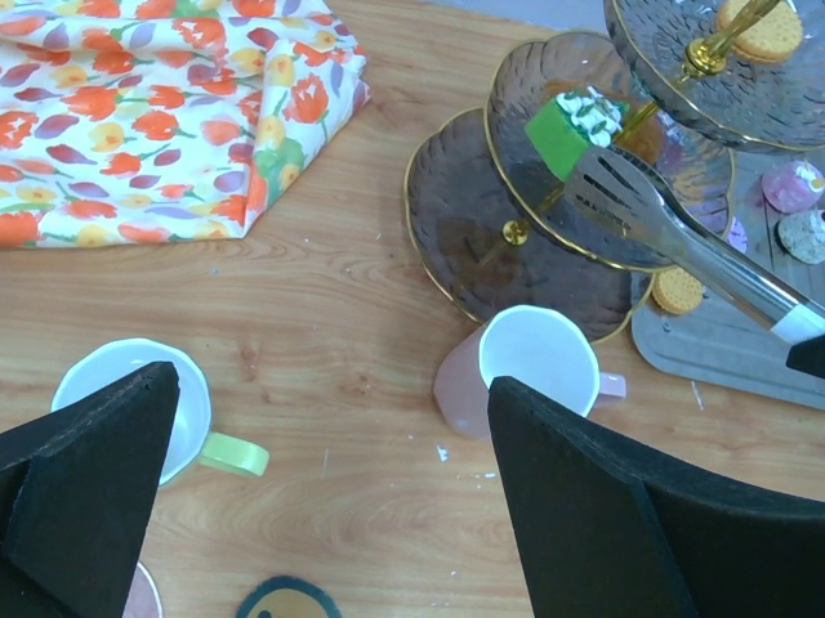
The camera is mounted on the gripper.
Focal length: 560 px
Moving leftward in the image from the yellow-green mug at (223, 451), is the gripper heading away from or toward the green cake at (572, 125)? away from
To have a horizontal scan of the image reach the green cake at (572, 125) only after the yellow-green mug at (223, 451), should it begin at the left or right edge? left
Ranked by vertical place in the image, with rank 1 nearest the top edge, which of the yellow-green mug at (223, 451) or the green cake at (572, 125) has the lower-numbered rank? the green cake
